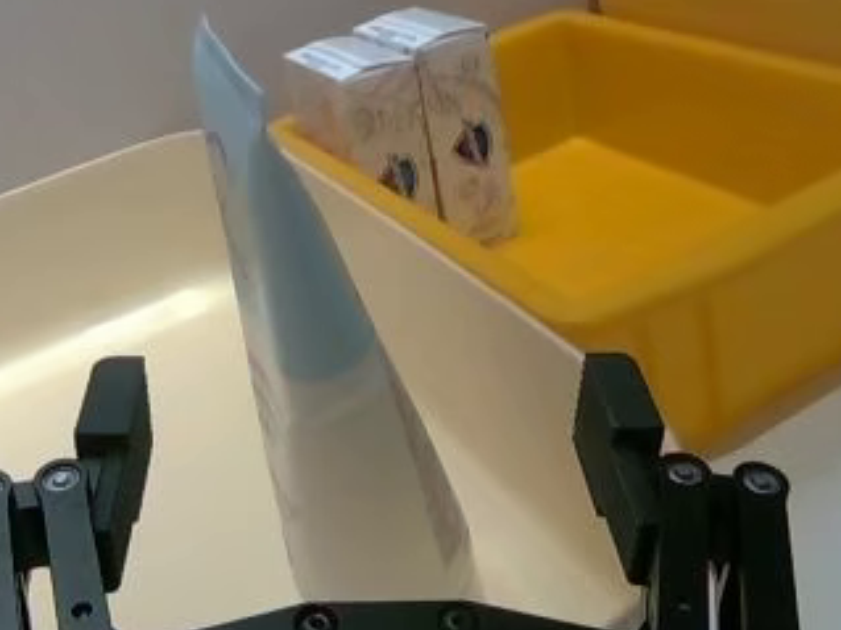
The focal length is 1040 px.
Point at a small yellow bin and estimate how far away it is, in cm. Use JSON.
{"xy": [792, 235], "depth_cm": 30.3}
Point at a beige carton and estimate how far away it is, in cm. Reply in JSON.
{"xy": [446, 48], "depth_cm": 43.4}
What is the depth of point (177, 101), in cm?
48.9
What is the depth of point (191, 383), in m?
0.439
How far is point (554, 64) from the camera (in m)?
0.539
